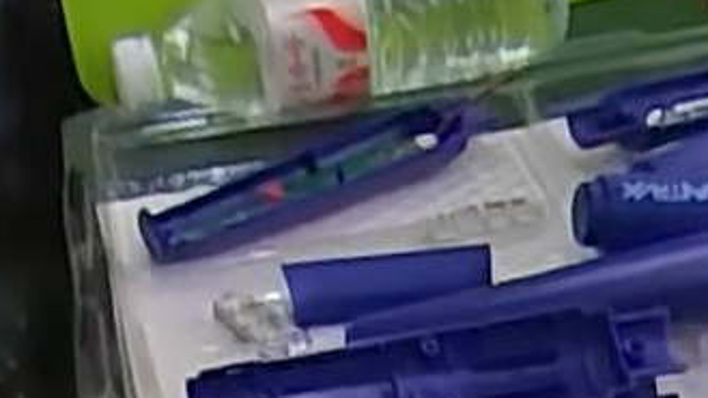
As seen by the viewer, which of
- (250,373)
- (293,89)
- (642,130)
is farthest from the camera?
(293,89)

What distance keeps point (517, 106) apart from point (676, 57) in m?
0.08

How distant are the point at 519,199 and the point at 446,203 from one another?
38mm

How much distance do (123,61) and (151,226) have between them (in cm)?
12.4

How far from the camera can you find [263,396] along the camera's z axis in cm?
51.5

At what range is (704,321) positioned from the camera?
54.2cm

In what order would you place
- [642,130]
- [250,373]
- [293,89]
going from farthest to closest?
[293,89]
[642,130]
[250,373]

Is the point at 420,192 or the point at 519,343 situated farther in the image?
the point at 420,192

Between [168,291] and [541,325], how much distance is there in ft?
0.55

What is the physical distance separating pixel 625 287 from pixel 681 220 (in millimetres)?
39

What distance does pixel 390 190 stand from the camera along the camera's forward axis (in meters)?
0.67

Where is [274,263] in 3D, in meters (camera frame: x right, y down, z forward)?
(-0.033, 0.027, 0.616)

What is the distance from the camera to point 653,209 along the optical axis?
22.46 inches

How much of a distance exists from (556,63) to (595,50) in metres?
0.02

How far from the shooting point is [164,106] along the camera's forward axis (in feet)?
2.36

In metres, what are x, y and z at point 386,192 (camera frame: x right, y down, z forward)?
(0.014, -0.003, 0.670)

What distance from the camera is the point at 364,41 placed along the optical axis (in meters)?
0.72

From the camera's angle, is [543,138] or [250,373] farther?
[543,138]

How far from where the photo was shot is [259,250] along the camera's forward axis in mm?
628

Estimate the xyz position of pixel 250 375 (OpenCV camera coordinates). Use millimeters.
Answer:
(-36, 62, 522)

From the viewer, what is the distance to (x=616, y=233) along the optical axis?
0.58 meters

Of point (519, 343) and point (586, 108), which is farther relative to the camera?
point (586, 108)

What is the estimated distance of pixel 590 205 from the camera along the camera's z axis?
57.5 cm
